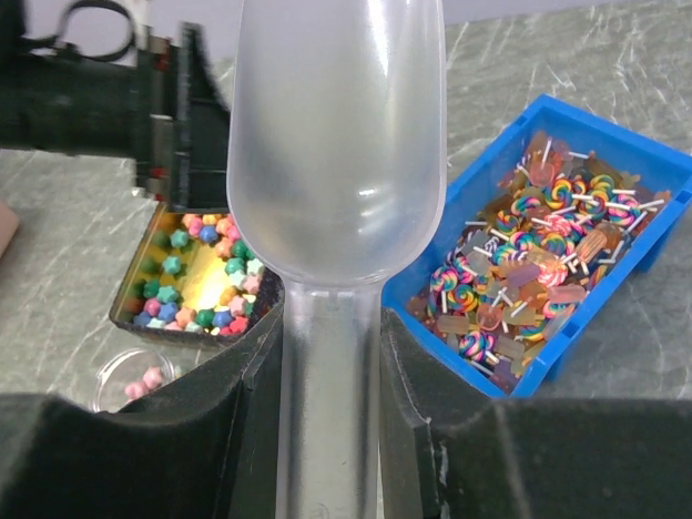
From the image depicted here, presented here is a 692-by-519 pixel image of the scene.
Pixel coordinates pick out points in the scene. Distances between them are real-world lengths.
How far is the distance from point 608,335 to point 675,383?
0.06 m

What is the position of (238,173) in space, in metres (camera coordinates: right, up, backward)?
(-0.028, 0.022, -0.125)

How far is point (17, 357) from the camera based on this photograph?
1.946 ft

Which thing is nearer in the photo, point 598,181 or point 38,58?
point 38,58

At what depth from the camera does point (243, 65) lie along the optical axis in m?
0.12

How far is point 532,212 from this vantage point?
42.3 centimetres

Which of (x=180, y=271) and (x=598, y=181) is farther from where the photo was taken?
(x=180, y=271)

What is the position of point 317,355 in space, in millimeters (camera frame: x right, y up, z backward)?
(-7, -24, -120)

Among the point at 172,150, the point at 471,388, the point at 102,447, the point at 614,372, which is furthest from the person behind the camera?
the point at 614,372

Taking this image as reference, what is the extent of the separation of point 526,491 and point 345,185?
9.8 cm

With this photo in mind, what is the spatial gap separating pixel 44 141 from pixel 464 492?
0.31 metres

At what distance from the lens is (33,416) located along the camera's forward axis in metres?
0.03

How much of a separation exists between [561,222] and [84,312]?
0.55m

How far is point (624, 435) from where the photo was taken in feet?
0.10

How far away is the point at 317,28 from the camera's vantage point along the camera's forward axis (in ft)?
0.40

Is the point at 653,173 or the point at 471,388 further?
the point at 653,173

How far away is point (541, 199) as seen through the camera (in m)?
0.42

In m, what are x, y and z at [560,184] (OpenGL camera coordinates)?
(0.186, 0.065, -0.412)

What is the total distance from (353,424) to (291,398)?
0.054 feet

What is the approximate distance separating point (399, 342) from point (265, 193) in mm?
50

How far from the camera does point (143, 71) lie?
266 mm

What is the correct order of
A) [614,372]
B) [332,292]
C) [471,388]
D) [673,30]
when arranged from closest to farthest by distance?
1. [471,388]
2. [332,292]
3. [614,372]
4. [673,30]

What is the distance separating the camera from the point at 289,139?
12.1 centimetres
